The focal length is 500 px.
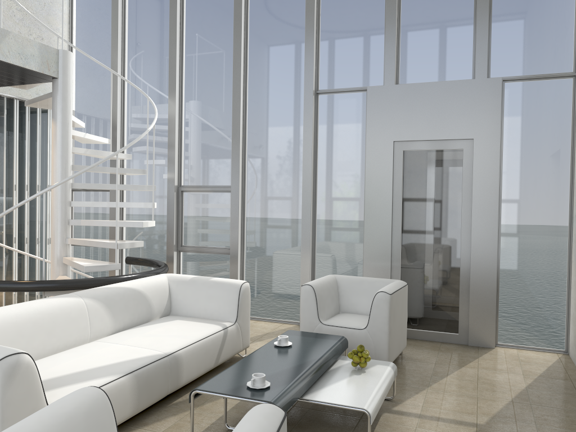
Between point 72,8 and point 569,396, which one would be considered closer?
point 569,396

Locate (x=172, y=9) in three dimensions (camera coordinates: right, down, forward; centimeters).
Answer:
(-146, -260, 630)

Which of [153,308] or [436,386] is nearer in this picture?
[436,386]

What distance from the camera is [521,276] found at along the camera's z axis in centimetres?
499

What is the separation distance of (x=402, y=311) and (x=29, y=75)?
14.5 feet

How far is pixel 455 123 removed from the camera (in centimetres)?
509

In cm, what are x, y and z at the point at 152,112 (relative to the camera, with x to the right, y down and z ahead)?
(-179, -137, 657)

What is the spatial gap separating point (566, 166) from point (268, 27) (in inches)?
142

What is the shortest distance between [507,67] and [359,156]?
1.72 metres

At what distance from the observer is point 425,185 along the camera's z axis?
524 cm

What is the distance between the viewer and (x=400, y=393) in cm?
374

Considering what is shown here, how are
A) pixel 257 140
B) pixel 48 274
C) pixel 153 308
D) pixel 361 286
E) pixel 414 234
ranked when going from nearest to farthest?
pixel 153 308 < pixel 361 286 < pixel 414 234 < pixel 257 140 < pixel 48 274

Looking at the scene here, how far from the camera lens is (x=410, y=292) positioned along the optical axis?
5.31 meters

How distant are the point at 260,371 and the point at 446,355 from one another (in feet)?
7.98

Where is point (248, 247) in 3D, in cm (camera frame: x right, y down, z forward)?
(-48, 39, 609)

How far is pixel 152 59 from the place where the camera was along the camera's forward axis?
258 inches

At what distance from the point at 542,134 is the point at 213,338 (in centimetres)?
369

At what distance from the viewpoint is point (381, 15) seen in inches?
215

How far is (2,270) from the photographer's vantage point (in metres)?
6.20

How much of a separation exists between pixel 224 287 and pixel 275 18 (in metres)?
3.35

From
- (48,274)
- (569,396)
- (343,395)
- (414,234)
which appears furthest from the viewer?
(48,274)

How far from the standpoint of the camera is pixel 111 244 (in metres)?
4.91

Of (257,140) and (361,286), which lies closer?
(361,286)
